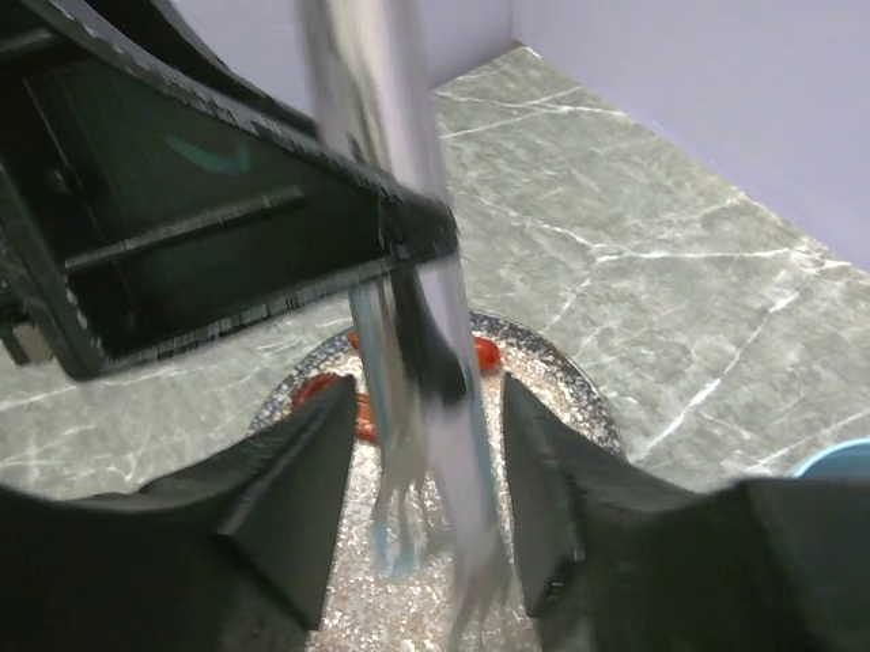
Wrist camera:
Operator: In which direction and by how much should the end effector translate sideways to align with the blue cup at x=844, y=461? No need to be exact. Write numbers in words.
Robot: Right eighteen centimetres
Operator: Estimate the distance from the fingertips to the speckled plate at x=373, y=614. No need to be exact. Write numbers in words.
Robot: Twenty-five centimetres
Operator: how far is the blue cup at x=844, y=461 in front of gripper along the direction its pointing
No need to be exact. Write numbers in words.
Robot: Two centimetres
